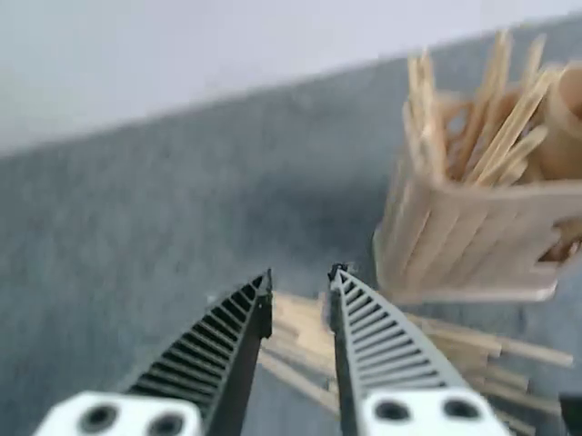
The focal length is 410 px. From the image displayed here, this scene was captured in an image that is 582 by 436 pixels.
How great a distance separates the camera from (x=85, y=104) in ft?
1.45

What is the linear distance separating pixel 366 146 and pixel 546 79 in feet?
0.74

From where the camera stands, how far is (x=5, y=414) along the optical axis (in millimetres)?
303

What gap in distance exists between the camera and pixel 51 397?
308 mm

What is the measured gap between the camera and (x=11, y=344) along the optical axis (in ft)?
1.09

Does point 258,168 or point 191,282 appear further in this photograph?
point 258,168

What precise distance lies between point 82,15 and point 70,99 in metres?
0.10

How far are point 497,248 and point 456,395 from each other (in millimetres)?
219

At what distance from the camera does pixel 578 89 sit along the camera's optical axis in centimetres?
23.6

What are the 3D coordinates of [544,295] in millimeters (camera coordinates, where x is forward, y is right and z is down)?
(331, 203, 63)

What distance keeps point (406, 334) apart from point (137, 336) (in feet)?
0.94

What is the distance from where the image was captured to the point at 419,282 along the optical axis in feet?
1.04

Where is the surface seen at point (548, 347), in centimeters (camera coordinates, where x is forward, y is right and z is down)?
(30.9, 19.4, 9.8)

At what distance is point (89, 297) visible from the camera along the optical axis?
35.3cm

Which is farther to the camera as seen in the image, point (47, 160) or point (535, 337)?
point (47, 160)

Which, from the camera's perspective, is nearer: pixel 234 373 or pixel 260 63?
pixel 234 373

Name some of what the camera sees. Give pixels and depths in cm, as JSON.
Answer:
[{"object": "loose chopsticks", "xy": [305, 331], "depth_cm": 32.1}, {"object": "standing chopsticks", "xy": [491, 101], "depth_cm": 24.5}, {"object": "basket", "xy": [464, 232], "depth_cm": 24.9}]

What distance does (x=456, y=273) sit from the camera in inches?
11.91
